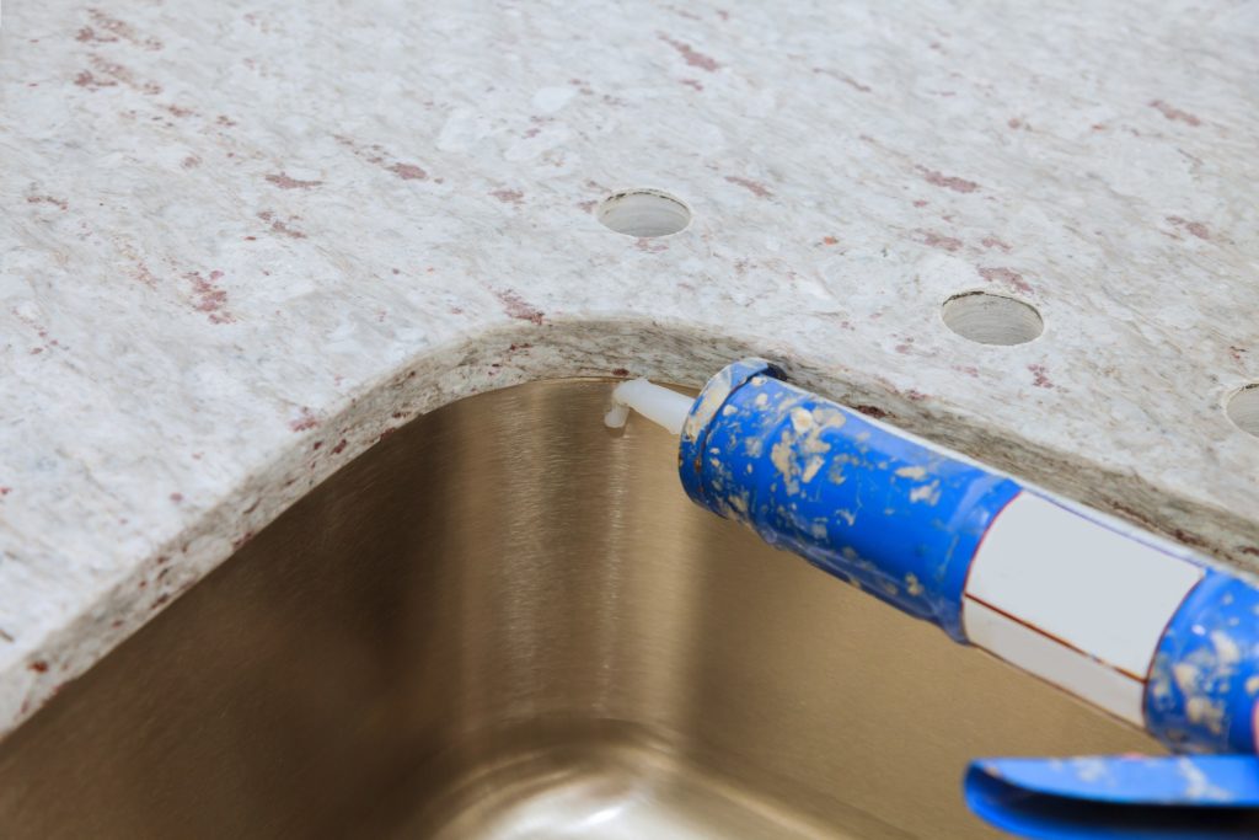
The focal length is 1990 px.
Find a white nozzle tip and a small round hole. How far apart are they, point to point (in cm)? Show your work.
White nozzle tip: pixel (648, 405), depth ≈ 69.6 cm
Small round hole: pixel (643, 213), depth ≈ 75.9 cm
Difference across the image ≈ 7.3 cm
Depth difference = 75.9 - 69.6 = 6.3 cm
Straight-line distance = √(difference across the image² + depth difference²) = √(7.3² + 6.3²) = 9.6 cm
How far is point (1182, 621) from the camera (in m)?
0.561
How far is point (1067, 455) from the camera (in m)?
0.641
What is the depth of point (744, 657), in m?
0.774
